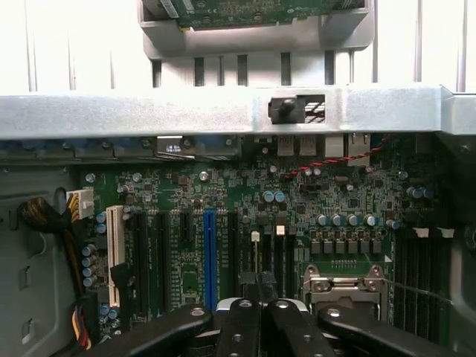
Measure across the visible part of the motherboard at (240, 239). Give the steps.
Actual span ≈ 31.4 cm
Endpoints: (88, 239), (447, 239)
Span in pixels = 447 - 88 = 359 px
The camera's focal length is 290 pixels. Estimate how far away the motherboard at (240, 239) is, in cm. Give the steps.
Depth = focal length * actual span / span in pixels = 290 * 31.4 / 359 = 25.4 cm
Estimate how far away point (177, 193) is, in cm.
25.5
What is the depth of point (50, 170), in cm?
22.9
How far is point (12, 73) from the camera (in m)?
0.271
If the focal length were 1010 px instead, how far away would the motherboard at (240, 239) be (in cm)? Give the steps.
Depth = focal length * actual span / span in pixels = 1010 * 31.4 / 359 = 88.3 cm
